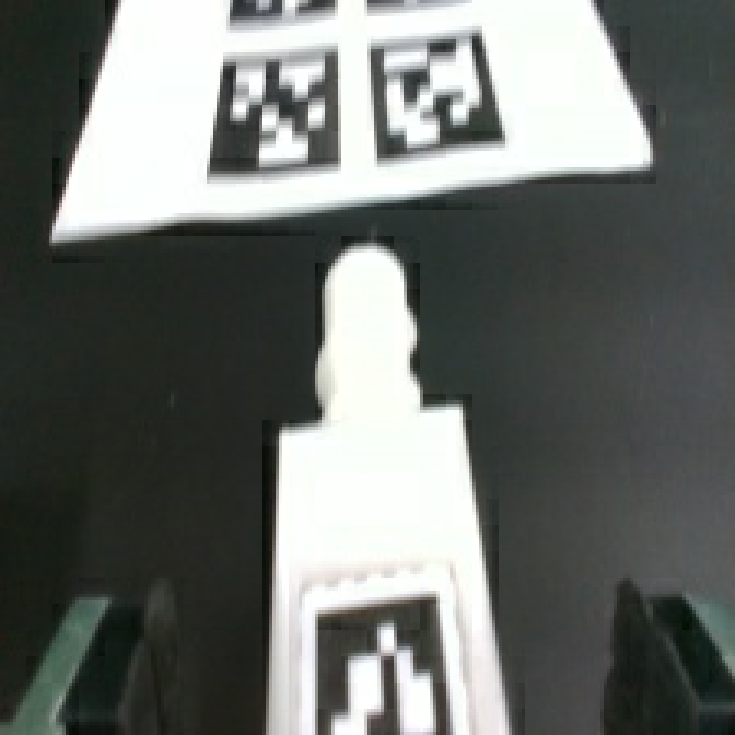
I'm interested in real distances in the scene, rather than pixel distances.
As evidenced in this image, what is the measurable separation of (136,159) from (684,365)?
0.622 ft

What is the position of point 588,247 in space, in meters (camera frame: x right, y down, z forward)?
(0.070, -0.021, 0.168)

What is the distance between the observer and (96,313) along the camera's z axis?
0.545ft

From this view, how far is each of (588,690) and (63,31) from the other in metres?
0.260

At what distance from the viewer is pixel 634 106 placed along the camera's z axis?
19.6cm

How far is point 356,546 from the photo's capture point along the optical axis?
0.288ft

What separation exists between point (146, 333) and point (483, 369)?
10.4 centimetres

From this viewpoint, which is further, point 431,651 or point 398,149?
point 398,149

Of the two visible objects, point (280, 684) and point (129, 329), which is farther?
point (129, 329)

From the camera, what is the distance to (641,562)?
4.86 inches

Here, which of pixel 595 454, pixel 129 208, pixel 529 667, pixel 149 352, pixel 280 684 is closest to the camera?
pixel 280 684

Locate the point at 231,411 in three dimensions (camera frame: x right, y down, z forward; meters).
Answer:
(-0.040, 0.008, 0.148)

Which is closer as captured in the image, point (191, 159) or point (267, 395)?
point (267, 395)

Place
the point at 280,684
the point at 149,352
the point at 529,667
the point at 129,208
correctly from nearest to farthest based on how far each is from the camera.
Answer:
the point at 280,684, the point at 529,667, the point at 149,352, the point at 129,208

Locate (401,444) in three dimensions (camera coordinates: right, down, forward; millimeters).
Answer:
(5, 9, 96)

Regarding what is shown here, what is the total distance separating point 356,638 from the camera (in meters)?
0.081

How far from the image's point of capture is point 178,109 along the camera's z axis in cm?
20.9

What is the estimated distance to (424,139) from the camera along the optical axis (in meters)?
0.194

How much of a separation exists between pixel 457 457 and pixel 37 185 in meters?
0.179

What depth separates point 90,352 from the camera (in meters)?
0.159

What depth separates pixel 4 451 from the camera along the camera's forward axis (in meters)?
0.146

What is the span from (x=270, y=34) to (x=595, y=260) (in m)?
0.147

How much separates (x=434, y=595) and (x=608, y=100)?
160 millimetres
